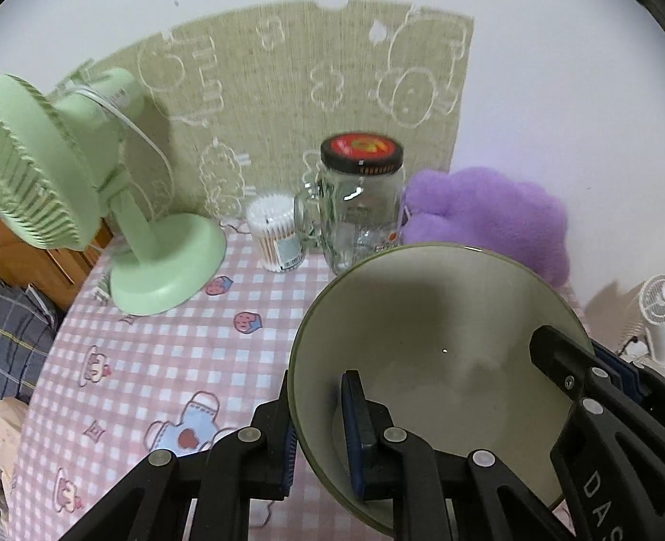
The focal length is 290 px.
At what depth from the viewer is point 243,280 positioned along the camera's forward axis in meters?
0.32

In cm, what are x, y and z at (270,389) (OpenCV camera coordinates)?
(-5.3, 10.0, 23.1)

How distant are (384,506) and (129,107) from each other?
13.90 inches

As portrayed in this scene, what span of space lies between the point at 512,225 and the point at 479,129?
0.12 metres

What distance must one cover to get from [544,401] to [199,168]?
40.9 centimetres

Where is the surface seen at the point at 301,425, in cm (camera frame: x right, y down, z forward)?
(-0.9, 4.7, 8.0)

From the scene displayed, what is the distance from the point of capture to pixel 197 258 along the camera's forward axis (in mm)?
315

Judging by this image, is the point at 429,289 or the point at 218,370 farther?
the point at 218,370

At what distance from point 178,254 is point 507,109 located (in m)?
0.42

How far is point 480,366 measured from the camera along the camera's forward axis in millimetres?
139

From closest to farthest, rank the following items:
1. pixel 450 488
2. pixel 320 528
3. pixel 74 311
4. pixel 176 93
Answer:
pixel 450 488 < pixel 320 528 < pixel 176 93 < pixel 74 311

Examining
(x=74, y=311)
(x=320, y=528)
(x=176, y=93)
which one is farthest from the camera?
(x=74, y=311)

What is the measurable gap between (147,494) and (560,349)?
150 millimetres

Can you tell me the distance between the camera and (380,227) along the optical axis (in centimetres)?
26.4

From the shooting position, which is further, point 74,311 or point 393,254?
point 74,311

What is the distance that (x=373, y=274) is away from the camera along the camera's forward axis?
132 mm

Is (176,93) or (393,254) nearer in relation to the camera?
(393,254)

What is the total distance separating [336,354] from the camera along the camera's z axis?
0.393ft

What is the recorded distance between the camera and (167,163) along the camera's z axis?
13.26 inches

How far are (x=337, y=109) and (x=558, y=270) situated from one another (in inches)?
12.09

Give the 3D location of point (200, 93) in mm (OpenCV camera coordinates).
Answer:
(-144, -207, 265)

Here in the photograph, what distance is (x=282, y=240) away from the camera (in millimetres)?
288

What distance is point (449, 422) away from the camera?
12.7 cm
